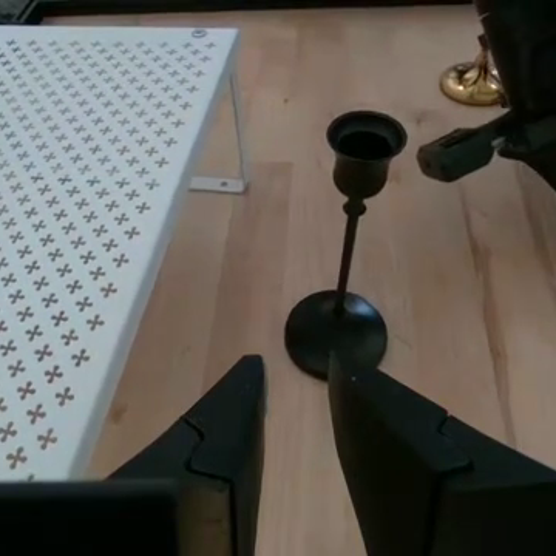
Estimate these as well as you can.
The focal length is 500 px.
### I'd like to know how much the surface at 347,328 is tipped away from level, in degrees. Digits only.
6

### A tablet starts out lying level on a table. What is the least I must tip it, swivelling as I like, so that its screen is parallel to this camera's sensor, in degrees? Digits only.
36

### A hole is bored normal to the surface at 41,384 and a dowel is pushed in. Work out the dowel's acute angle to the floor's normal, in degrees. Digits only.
1

